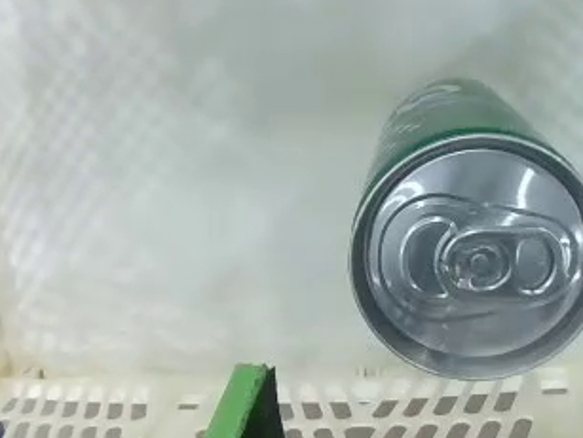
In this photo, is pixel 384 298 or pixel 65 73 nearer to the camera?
pixel 384 298

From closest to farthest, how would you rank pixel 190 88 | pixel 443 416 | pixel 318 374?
pixel 443 416 < pixel 190 88 < pixel 318 374

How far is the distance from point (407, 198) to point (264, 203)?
5.76 inches

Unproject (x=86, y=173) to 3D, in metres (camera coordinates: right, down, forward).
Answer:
(-0.088, -0.018, 0.285)

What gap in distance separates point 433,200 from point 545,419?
0.139 meters

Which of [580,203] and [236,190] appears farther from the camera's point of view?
[236,190]

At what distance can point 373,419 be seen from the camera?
24.8 cm

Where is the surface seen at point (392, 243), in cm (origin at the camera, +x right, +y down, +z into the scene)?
(1.9, 0.5, 13.3)

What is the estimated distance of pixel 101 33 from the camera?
0.268 m

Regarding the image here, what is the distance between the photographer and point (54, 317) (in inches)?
12.16

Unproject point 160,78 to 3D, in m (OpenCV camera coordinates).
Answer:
(-0.053, -0.055, 0.268)

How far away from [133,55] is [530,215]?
190 mm

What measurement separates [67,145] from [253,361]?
0.398 ft

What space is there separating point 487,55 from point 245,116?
0.095 m

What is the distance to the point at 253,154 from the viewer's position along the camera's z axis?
269 mm

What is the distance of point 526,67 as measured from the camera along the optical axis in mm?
239

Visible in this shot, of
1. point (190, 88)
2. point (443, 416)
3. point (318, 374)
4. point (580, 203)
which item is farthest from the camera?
point (318, 374)

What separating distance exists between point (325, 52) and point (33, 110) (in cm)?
13.0

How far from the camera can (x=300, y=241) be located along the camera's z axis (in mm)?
275

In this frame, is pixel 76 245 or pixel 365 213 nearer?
pixel 365 213

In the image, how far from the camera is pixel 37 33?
0.274 m

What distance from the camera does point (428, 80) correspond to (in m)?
0.248

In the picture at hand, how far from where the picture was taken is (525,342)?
0.443ft
